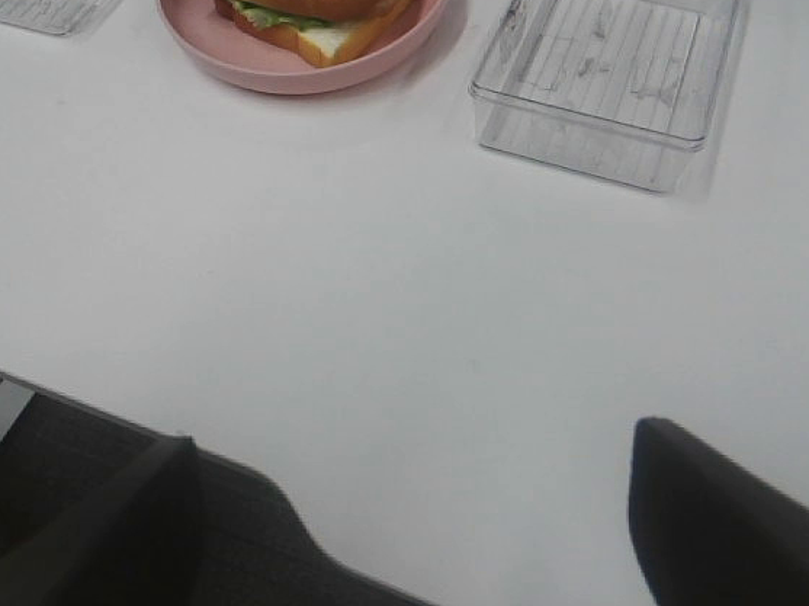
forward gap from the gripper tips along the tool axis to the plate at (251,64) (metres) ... 0.413
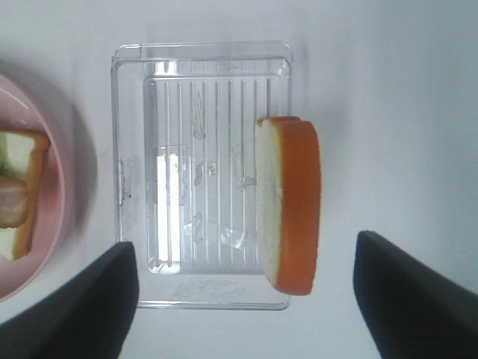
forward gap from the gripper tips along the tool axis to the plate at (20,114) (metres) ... 0.221
